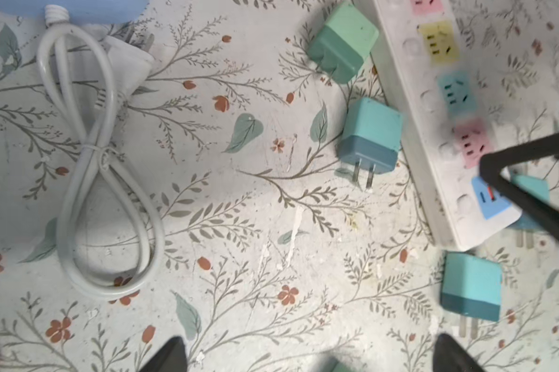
Please say whether the plug at pixel (373, 128) appears left or right of the blue square socket block at pixel (470, 291) in the photo.

Left

The plug at pixel (373, 128) remains still. In the picture, must the blue square socket block at pixel (470, 291) travel down or up to get to it?

Up

Advancing 12 cm: do the gripper fingertips pass the plug at pixel (373, 128)?

No

Would a 8 cm forward shift leave the gripper's fingertips short of the blue square socket block at pixel (470, 291)?

Yes

